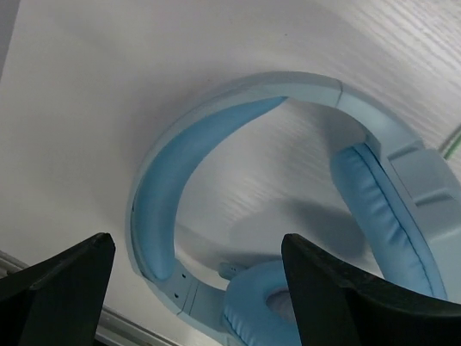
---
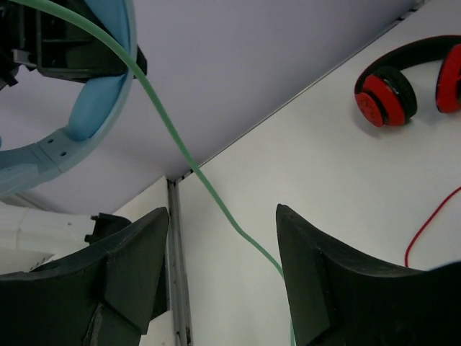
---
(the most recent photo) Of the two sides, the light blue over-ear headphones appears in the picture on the left.
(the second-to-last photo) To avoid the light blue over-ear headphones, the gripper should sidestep left.
